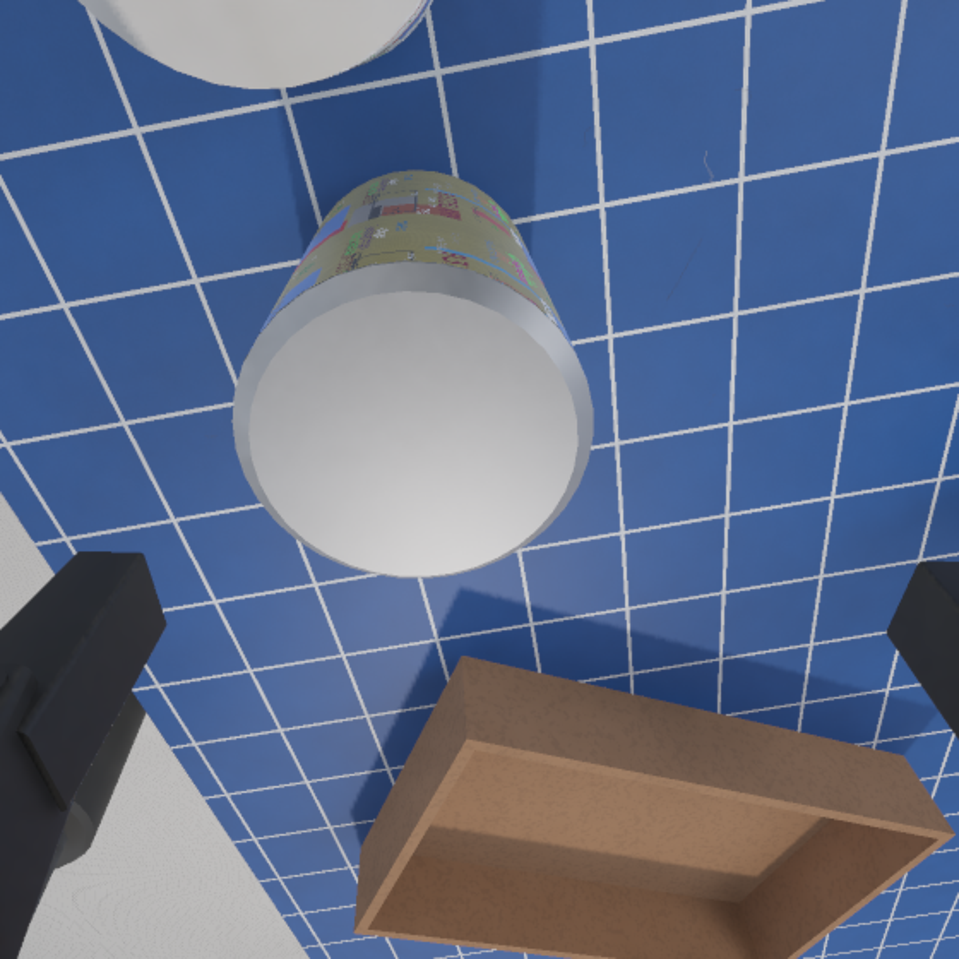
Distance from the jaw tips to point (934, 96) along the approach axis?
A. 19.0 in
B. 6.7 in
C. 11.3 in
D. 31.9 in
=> B.
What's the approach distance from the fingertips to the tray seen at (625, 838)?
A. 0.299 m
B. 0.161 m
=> B.
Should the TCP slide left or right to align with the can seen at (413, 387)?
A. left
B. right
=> A.
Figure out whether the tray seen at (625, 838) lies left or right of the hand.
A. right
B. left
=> A.
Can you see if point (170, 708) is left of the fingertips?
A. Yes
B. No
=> A.
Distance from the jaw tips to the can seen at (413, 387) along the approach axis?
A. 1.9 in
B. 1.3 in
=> A.
